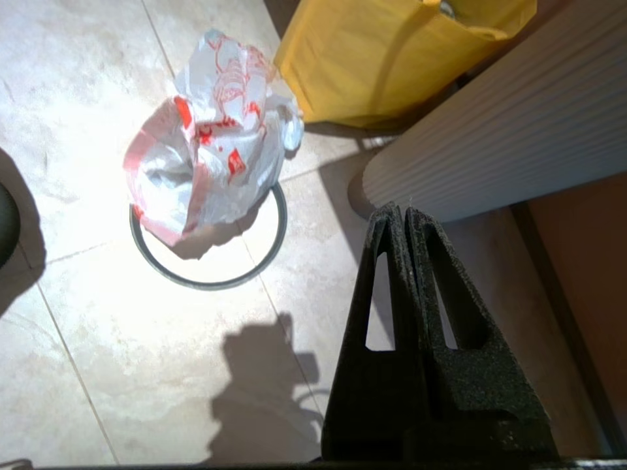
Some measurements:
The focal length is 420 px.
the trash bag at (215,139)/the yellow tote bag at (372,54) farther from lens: The yellow tote bag
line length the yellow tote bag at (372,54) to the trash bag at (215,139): 28 centimetres
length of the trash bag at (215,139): 31 centimetres
